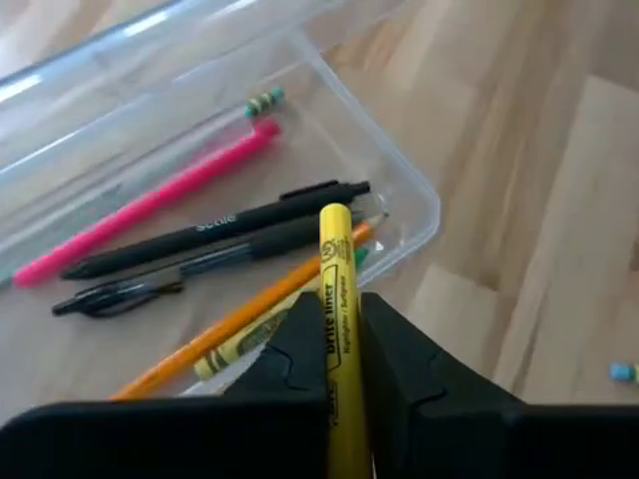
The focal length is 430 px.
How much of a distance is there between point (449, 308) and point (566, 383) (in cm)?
5.8

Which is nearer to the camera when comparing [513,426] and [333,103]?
[513,426]

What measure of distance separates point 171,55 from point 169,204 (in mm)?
93

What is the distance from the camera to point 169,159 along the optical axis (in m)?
0.218

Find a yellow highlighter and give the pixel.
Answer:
[338,334]

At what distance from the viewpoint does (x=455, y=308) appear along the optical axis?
197 mm

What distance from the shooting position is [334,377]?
0.273 feet

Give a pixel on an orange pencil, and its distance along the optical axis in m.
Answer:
[217, 326], 0.186 m

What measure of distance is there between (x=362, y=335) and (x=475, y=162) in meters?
0.162

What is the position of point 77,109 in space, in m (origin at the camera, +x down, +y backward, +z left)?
(-0.069, -0.226, 0.129)

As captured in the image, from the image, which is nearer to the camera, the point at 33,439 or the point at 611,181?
the point at 33,439

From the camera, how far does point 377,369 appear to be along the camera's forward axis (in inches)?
3.04

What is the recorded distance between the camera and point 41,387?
0.179 m

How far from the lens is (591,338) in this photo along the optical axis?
19.4 cm

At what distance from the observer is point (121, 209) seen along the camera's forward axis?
0.647ft

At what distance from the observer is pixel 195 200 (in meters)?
0.211

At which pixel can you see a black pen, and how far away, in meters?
[217,236], 0.196 meters

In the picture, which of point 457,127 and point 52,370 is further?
point 457,127

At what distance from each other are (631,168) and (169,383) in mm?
249

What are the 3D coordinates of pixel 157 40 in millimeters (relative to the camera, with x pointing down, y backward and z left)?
(-114, -244, 92)

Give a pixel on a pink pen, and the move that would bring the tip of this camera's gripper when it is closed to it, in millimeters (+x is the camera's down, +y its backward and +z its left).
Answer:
[143,204], offset (-36, -90, 91)
